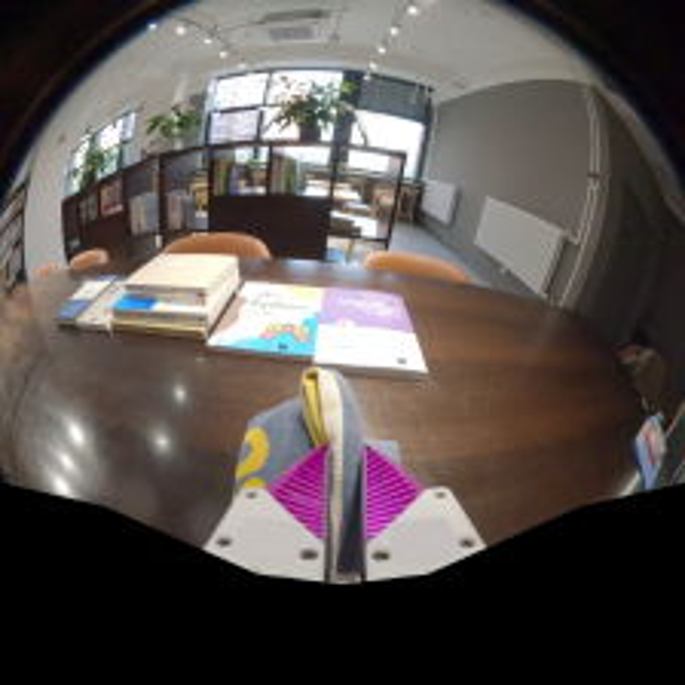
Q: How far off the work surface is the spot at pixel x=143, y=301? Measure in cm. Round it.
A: 5 cm
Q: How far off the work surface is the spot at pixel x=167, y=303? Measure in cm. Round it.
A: 5 cm
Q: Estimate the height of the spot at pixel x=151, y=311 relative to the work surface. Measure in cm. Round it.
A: 5 cm
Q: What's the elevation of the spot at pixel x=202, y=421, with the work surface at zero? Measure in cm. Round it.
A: 0 cm
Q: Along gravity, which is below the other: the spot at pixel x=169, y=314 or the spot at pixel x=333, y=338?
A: The spot at pixel x=333, y=338
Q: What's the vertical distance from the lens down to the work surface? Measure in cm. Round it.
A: 30 cm
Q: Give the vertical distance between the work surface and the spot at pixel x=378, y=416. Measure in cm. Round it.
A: 0 cm
